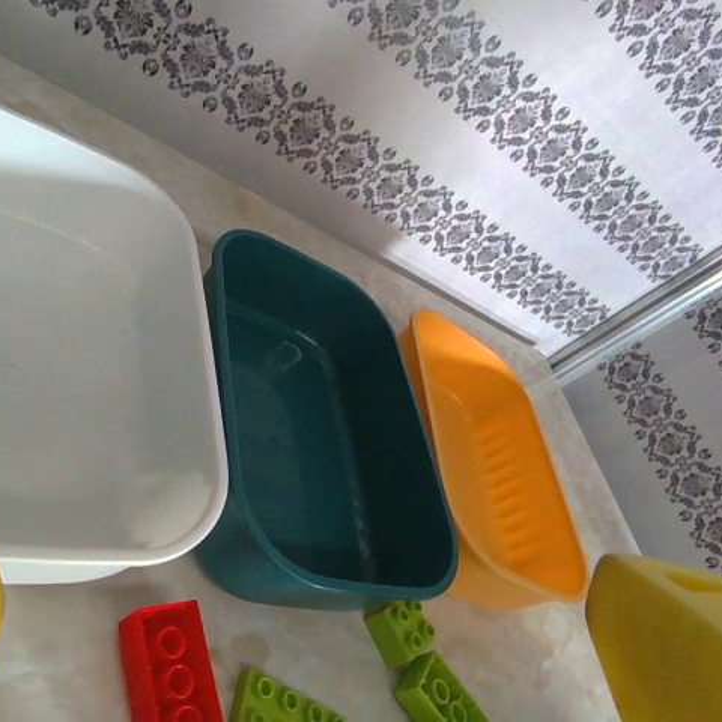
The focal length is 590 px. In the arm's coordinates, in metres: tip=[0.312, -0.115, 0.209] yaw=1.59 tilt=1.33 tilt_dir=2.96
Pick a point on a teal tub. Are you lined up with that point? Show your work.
Teal tub: pixel (315, 436)
Going straight down, the gripper lands: left of the picture
Error right in the picture ≈ 0.165 m
Error up in the picture ≈ 0.231 m
Picture right, in the arm's axes = (cos(yaw), sin(yaw)) = (cos(1.59), sin(1.59)) = (-0.019, 1.000)
Picture up, in the arm's axes = (-sin(yaw), cos(yaw)) = (-1.000, -0.019)
Move = error right · picture right + error up · picture up = 0.165 · (-0.019, 1.000) + 0.231 · (-1.000, -0.019) = (-0.234, 0.161) m
Target = tip + move = (0.312, -0.115) + (-0.234, 0.161) = (0.078, 0.046) m
Length of the move = √((-0.234)² + 0.161²) = 0.284 m
Lined up (within 0.02 m)? 0.284 ≥ 0.02, so no
